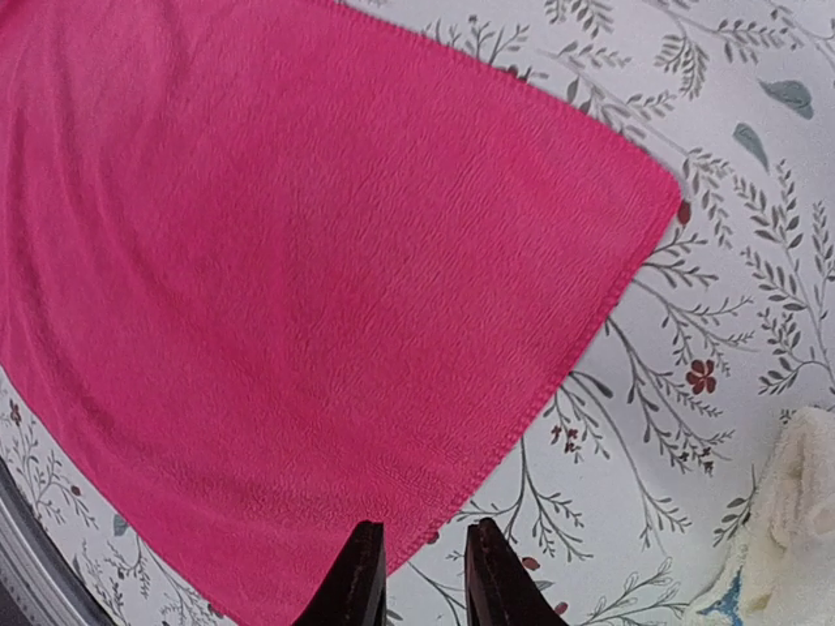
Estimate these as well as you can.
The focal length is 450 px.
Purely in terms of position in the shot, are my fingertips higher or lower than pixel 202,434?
lower
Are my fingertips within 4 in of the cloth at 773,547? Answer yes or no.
no
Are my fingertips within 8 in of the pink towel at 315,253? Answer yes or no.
yes
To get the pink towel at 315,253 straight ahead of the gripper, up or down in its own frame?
up
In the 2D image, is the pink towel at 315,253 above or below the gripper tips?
above
